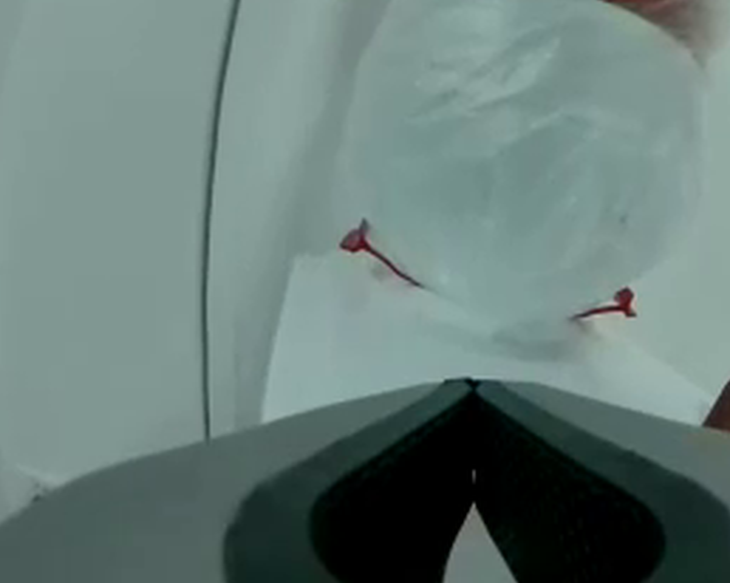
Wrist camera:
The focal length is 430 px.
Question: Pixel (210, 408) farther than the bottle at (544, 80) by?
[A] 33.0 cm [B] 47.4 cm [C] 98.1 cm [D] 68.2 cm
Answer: [A]

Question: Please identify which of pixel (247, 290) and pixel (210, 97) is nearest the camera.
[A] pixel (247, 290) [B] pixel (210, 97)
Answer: [B]

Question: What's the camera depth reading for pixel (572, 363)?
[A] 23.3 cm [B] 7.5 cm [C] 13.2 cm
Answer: [A]

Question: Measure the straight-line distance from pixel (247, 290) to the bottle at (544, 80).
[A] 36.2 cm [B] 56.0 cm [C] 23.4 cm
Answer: [A]

